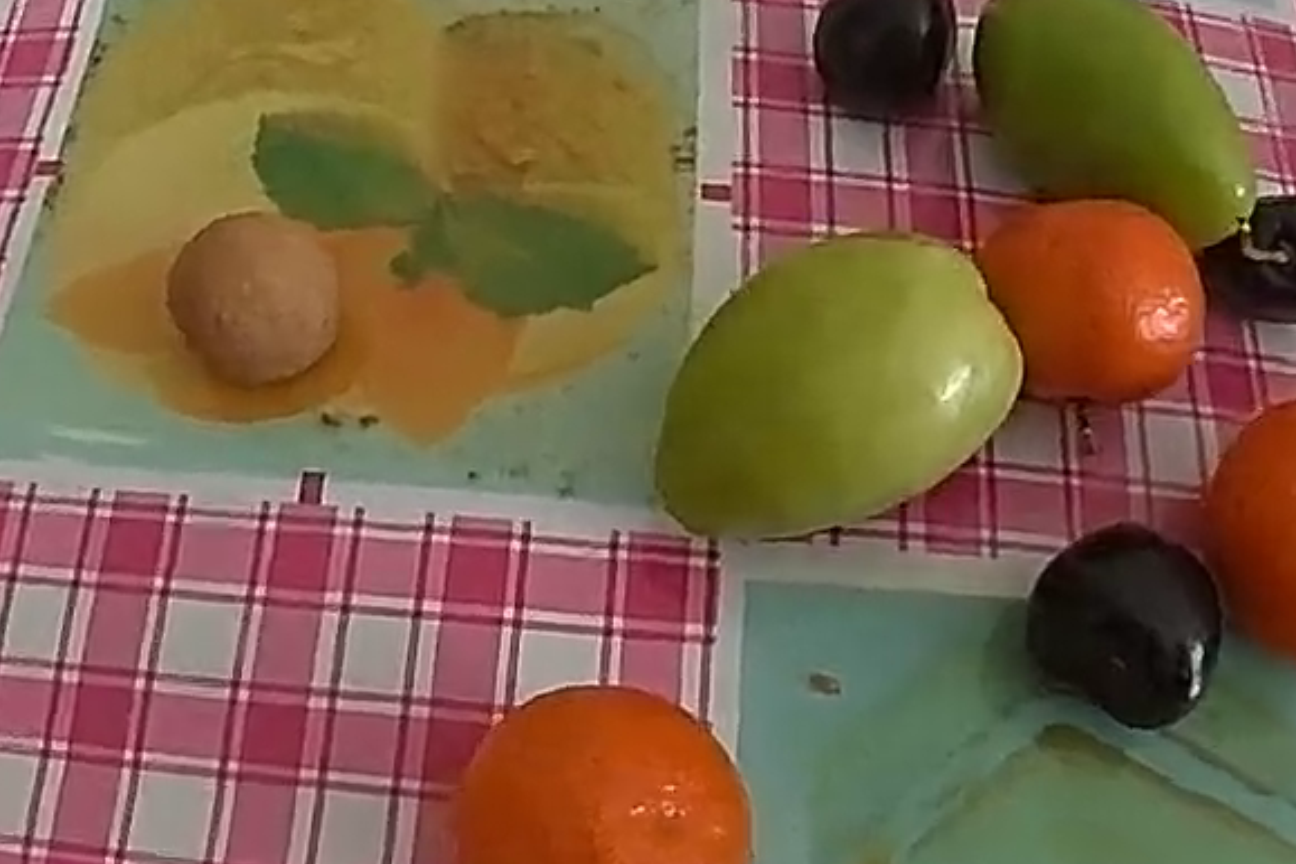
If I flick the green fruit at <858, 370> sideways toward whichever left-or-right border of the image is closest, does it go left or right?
right
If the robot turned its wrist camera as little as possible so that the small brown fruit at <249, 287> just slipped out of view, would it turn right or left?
right
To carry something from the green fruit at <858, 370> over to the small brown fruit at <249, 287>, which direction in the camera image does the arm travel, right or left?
left
